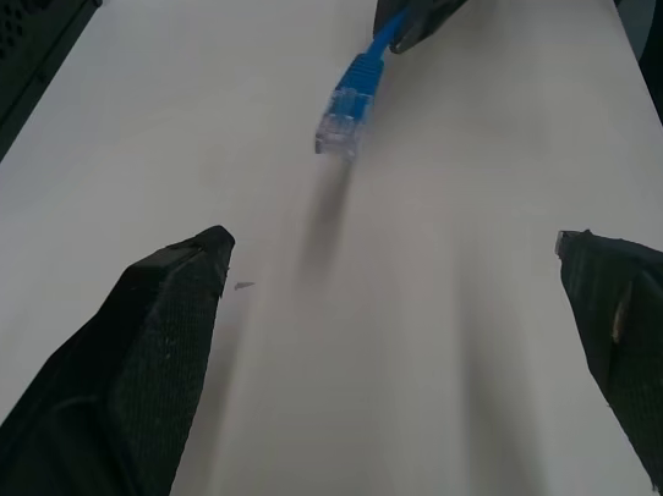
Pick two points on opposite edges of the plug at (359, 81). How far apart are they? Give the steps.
Physical span ≈ 1.1 cm
Edge pixels: (343, 75), (376, 88)
Apparent span = √((376 - 343)² + (88 - 75)²) = 35 px
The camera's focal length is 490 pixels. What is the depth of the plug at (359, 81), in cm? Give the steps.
Distance = focal length × physical span / apparent span = 490 × 1.1 / 35 = 15.4 cm
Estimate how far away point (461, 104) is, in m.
0.226
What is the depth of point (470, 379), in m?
0.143
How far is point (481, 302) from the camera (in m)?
0.160
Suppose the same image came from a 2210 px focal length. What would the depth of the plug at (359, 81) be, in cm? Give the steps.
Distance = focal length × physical span / apparent span = 2210 × 1.1 / 35 = 69.5 cm
